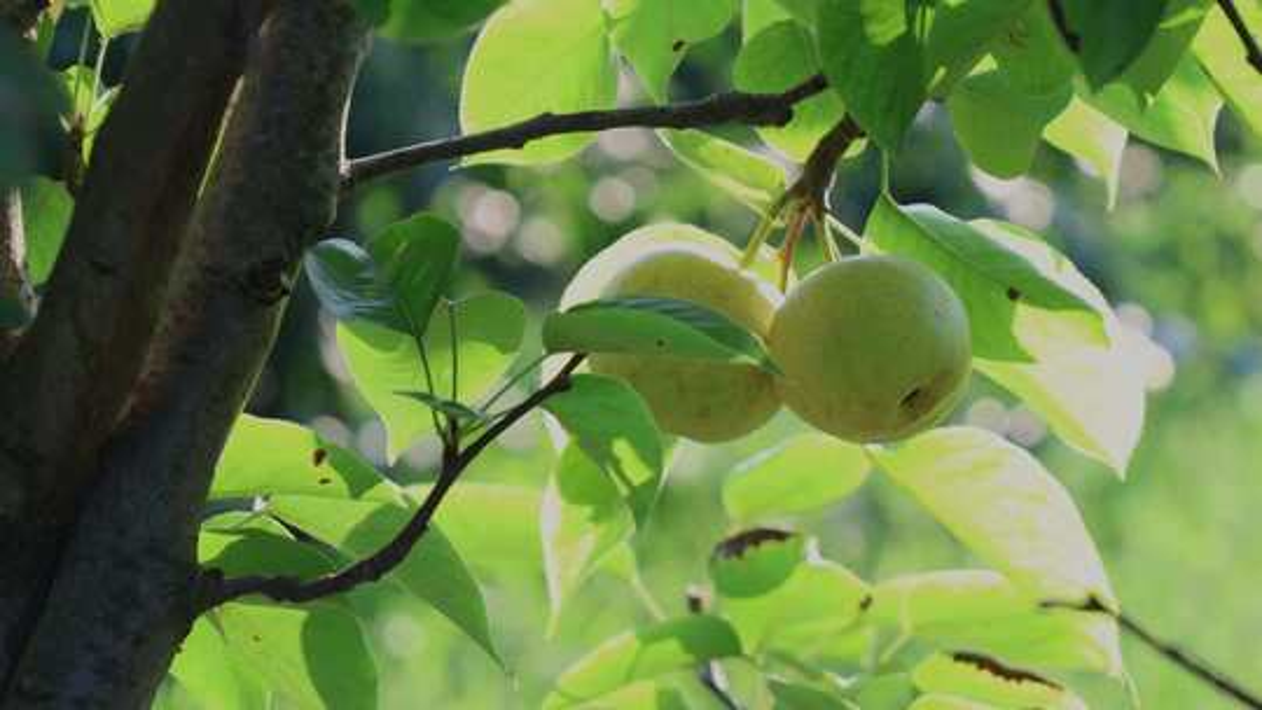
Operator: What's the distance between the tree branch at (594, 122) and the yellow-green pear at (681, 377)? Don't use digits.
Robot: five inches
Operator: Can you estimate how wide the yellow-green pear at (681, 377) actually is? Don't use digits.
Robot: three inches
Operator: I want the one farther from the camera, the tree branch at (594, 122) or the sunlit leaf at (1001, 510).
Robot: the sunlit leaf
